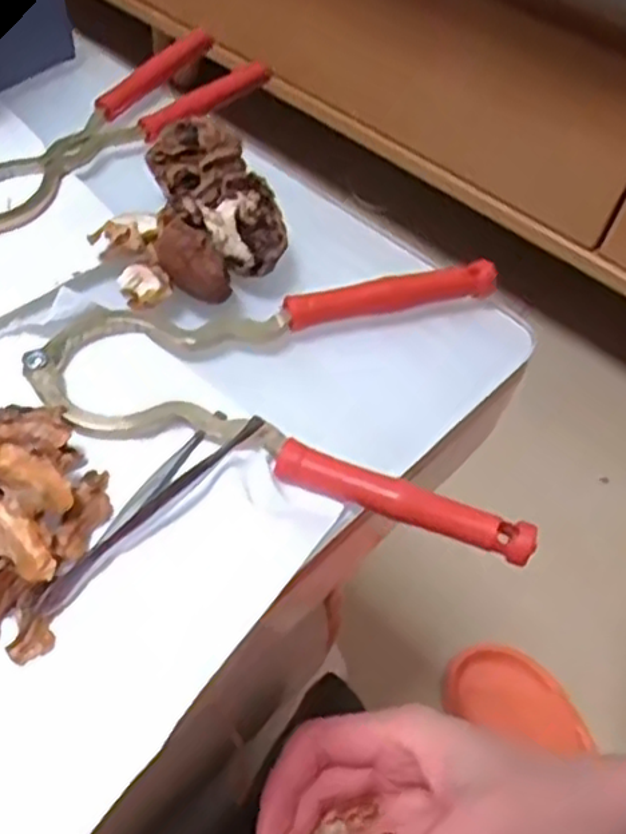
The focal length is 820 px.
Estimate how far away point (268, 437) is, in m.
0.26
